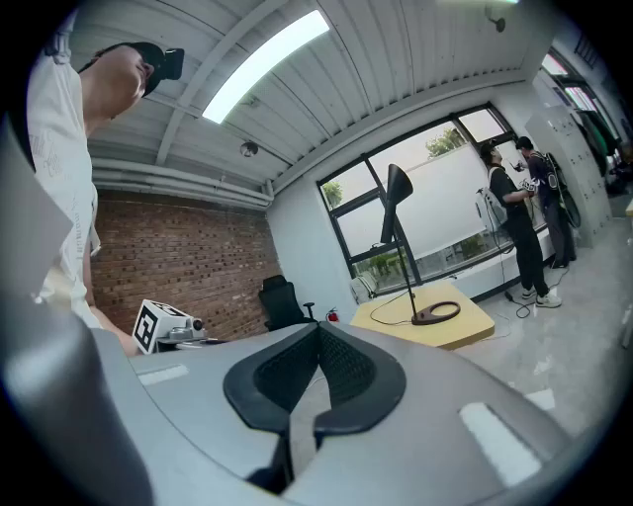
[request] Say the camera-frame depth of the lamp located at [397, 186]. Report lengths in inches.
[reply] Approximately 20.0 in
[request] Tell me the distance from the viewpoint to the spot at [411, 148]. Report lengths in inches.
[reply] Approximately 71.9 in
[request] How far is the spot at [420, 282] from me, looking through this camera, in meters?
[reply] Approximately 1.838 m
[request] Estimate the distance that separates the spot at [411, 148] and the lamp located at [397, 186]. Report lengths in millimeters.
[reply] Approximately 2196 mm
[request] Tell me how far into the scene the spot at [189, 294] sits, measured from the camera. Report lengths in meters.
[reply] Approximately 1.308 m
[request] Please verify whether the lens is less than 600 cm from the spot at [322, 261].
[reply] Yes
